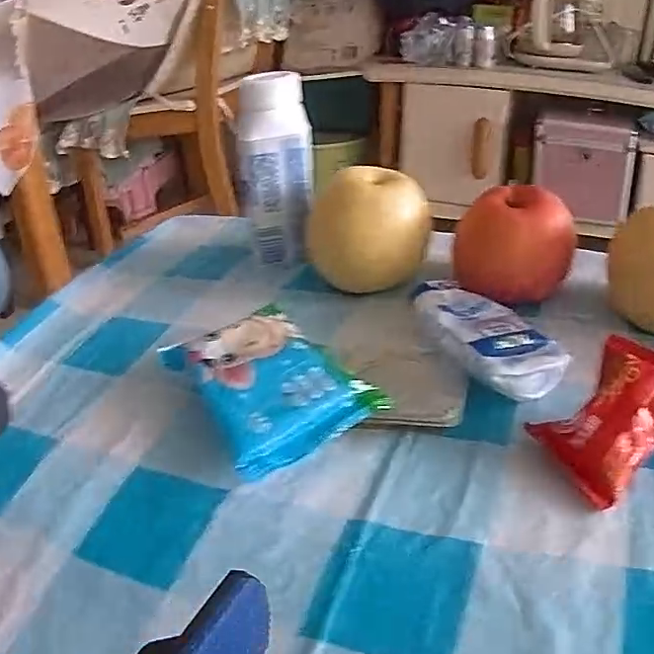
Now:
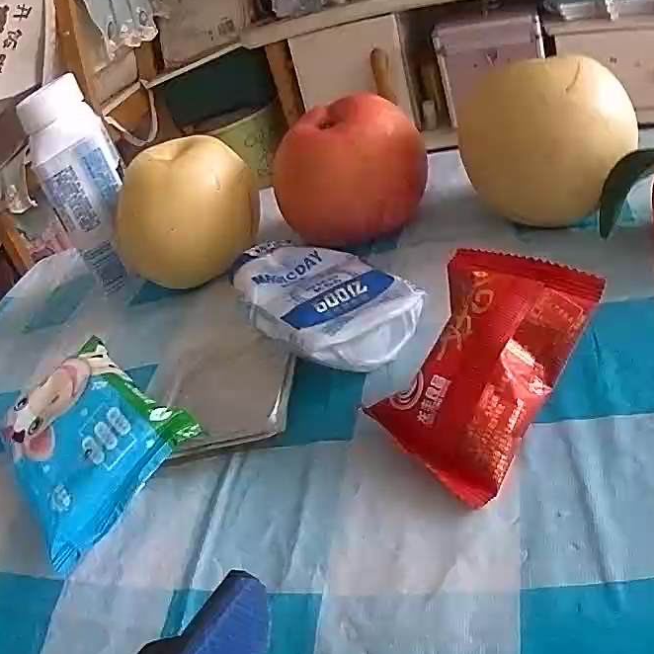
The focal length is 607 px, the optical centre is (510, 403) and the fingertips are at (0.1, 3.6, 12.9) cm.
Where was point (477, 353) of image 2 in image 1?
[621, 408]
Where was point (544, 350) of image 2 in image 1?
out of view
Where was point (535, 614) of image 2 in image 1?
[635, 584]
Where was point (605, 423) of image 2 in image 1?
out of view
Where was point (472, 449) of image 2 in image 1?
[605, 470]
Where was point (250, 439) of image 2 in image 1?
[426, 424]
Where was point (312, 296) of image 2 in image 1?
[492, 335]
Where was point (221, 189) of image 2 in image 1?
[414, 223]
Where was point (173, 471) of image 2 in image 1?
[353, 431]
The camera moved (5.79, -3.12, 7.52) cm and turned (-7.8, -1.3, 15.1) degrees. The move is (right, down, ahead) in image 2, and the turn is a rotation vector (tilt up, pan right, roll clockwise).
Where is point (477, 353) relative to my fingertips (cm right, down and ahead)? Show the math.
Match in image 1: (621, 408)
Lens distortion: small
With the camera's turn undone = (621, 408) rotated by (7.8, 1.3, -15.1) degrees = (623, 294)
Shift in x = 623 - 477 = 146 px
Pixels from centre = 623 - 510 = 113 px
Depth = (focal length * move right - pixels from centre * move ahead) / shift = (607 * 5.79 - 113 * 7.52) / 146 = (3514.53 - 849.76) / 146 = 2664.77 / 146 = 18.3 cm
Right of the camera = (x - centre x) * depth / focal length = (477 - 510) * 18.3 / 607 = -1.0 cm
Down from the camera = (y - centre y) * depth / focal length = (353 - 403) * 18.3 / 607 = -1.5 cm
From the fingertips = (right, down, depth) - fingertips = (-1.0, -1.5, 18.3) - (0.1, 3.6, 12.9) = (-1.1, -5.1, 5.4) cm
Between the fingers? no
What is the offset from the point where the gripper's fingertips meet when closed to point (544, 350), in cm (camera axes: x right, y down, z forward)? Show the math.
Match in image 1: out of view, so can't triangulate
Estimated depth: about 18.6 cm
Right of the camera = (x - centre x) * depth / focal length = (544 - 510) * 18.6 / 607 = 1.0 cm
Down from the camera = (y - centre y) * depth / focal length = (350 - 403) * 18.6 / 607 = -1.6 cm
From the fingertips = (right, down, depth) - fingertips = (1.0, -1.6, 18.6) - (0.1, 3.6, 12.9) = (0.9, -5.2, 5.7) cm
Between the fingers? no
